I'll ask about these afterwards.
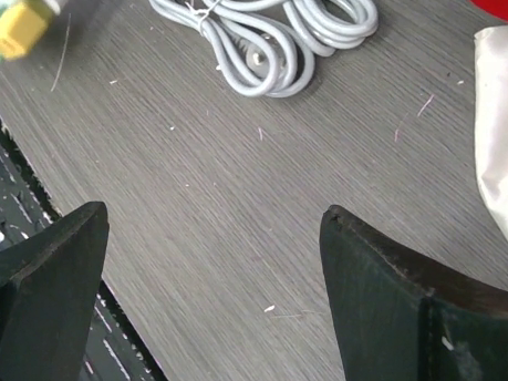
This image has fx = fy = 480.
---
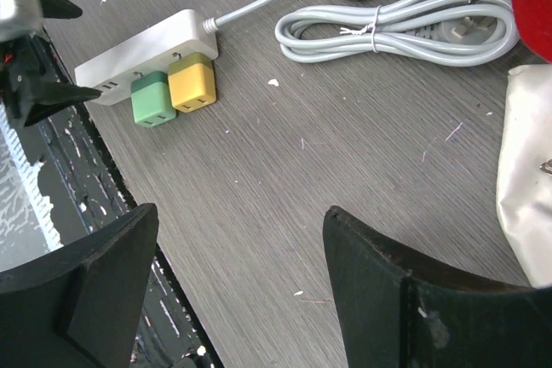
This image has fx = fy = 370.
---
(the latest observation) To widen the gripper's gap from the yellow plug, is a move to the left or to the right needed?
right
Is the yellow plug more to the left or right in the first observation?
left
